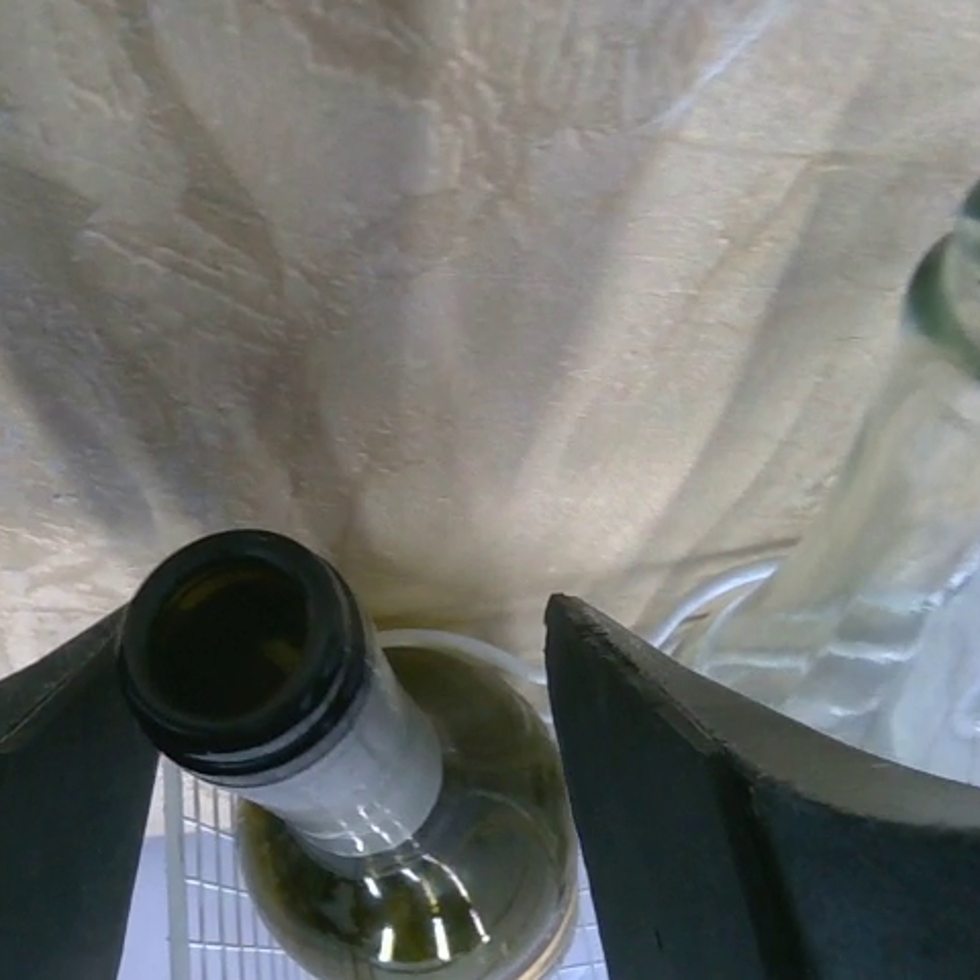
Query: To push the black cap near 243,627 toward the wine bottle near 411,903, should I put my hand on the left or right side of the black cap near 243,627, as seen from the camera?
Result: left
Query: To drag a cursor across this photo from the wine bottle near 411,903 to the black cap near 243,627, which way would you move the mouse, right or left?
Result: left
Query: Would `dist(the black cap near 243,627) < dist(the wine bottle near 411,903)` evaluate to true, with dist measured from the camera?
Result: yes
